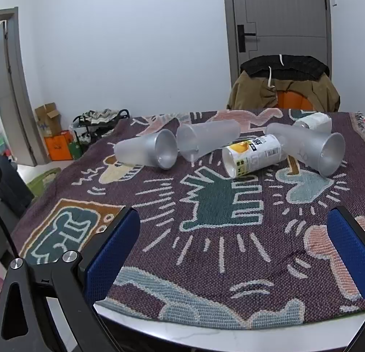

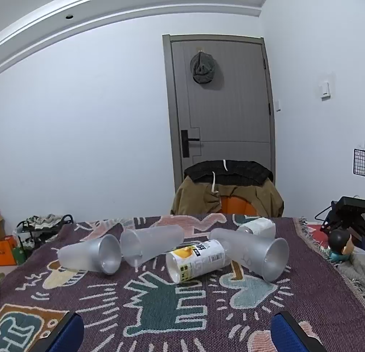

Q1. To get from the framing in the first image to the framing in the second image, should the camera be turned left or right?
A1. right

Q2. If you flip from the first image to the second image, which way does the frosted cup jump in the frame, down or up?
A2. down

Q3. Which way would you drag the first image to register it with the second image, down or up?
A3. down

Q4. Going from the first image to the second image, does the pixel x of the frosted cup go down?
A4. yes

